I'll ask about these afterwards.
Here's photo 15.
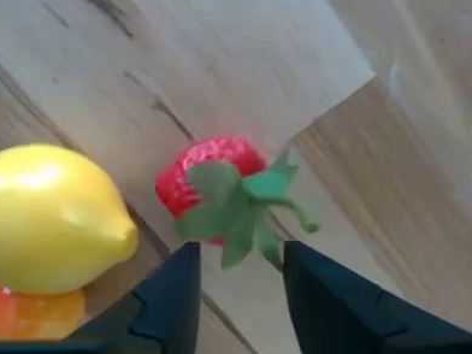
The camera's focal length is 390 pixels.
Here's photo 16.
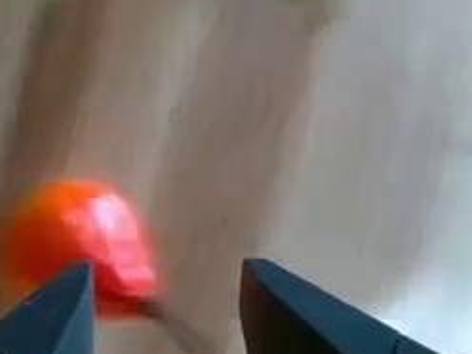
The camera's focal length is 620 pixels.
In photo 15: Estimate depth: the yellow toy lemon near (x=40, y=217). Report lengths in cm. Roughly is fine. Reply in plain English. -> I'd say 10 centimetres.
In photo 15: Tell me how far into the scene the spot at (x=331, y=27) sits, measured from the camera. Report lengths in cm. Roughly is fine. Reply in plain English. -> 12 centimetres or so.
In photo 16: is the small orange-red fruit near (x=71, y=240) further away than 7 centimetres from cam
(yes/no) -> Yes
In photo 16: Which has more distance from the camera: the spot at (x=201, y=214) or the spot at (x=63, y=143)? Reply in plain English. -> Probably the spot at (x=201, y=214).
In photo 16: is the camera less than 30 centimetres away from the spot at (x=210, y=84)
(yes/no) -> Yes
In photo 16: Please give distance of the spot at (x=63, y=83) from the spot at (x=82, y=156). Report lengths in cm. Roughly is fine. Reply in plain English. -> It's about 2 centimetres.
